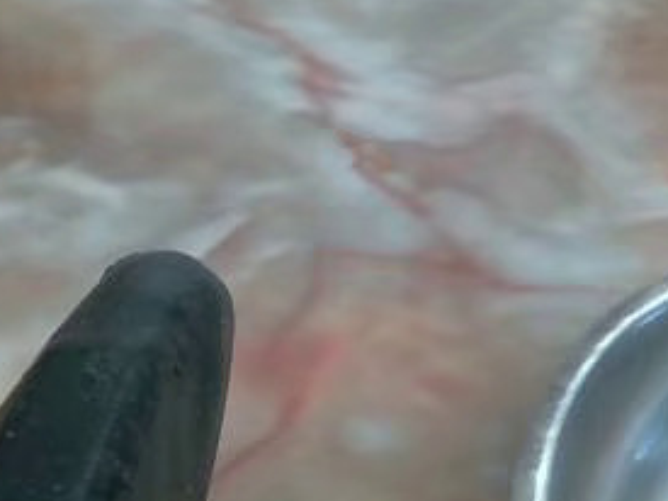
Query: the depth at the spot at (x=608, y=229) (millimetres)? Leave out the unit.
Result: 291
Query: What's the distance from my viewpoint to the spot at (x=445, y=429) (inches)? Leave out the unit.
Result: 8.7
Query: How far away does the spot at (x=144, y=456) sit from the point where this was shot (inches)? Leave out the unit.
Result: 2.8
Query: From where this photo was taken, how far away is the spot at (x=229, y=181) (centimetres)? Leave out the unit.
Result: 30.7
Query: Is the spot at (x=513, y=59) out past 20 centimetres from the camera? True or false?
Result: True.
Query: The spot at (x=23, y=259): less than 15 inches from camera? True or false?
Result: True.
